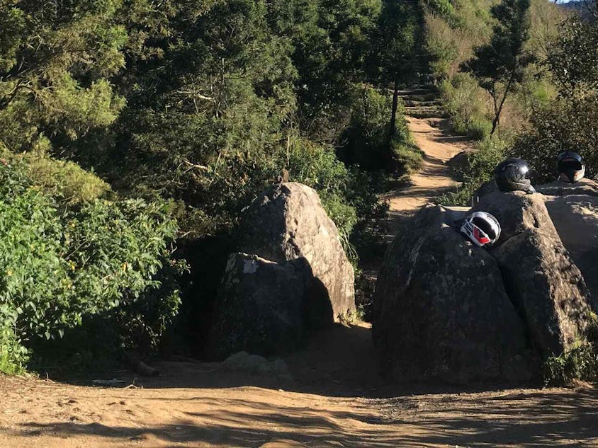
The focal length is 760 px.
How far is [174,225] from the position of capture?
37.6 feet

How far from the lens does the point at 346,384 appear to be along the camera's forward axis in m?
9.36

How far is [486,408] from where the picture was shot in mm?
7271

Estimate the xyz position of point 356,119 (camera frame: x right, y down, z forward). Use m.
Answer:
(2.47, -4.47, 32.59)

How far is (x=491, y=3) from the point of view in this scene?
5964 cm

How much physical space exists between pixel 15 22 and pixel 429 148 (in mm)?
24937

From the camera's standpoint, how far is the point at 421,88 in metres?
45.7

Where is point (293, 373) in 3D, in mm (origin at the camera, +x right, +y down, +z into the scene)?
(-70, 1922, 9731)

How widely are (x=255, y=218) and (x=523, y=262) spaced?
4767 millimetres

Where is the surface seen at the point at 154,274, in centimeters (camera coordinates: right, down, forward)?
(-205, 71, 1065)

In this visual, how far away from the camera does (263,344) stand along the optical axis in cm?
1057

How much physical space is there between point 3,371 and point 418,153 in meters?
26.9

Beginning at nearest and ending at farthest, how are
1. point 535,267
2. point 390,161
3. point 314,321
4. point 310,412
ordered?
1. point 310,412
2. point 535,267
3. point 314,321
4. point 390,161

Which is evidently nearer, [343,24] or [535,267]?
[535,267]

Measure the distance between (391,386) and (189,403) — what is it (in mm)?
3205

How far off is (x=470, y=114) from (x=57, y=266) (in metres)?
33.3

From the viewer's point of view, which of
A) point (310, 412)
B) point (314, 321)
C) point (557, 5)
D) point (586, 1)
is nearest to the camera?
point (310, 412)

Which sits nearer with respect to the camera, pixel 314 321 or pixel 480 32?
pixel 314 321

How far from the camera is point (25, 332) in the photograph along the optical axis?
8246 millimetres

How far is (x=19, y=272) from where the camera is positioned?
24.1 ft

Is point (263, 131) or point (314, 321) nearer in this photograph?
point (314, 321)

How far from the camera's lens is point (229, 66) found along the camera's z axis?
19.1 meters

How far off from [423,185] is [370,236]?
10457mm
